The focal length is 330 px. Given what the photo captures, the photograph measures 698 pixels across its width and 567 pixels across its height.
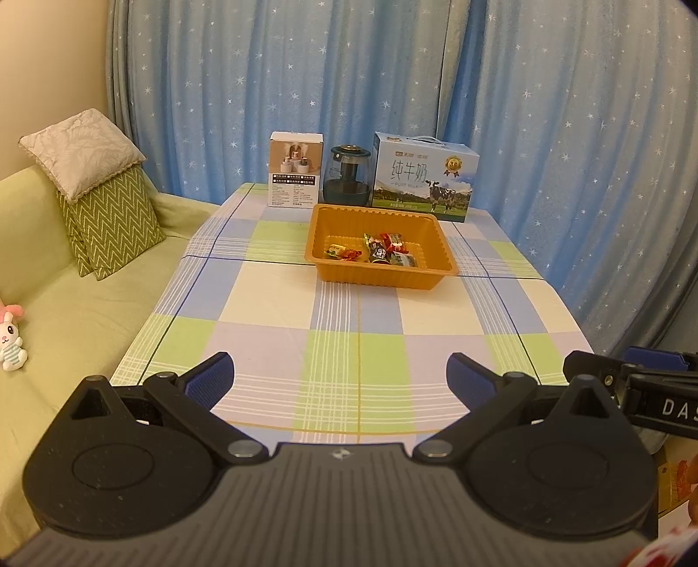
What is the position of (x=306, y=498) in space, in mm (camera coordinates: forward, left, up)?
(47, 6, -39)

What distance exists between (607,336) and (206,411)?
1.502m

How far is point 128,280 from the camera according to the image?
103.5 centimetres

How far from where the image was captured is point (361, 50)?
0.869m

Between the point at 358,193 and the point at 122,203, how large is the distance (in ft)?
3.116

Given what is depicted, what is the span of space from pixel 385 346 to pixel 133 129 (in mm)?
1550

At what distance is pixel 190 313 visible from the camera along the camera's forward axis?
495 millimetres

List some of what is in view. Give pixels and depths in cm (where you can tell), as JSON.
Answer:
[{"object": "dark glass jar", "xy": [347, 181]}, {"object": "orange tray", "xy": [323, 244]}, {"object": "milk carton case", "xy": [423, 175], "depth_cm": 80.6}, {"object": "white product box", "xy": [295, 170], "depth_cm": 79.5}, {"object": "green sofa", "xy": [87, 305], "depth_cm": 89.4}]

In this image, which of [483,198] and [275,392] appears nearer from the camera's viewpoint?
[275,392]

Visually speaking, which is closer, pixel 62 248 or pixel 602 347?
pixel 62 248

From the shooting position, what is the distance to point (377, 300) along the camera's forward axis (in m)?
0.573

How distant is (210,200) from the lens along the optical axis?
139.3cm

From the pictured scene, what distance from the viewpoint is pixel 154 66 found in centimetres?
105.8

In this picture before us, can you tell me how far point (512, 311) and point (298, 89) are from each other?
97.0 centimetres

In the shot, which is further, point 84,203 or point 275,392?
point 84,203

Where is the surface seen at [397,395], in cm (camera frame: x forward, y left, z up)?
(41.0, -7.6, -15.9)

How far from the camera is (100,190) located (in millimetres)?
967

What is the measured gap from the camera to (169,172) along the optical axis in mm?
1362
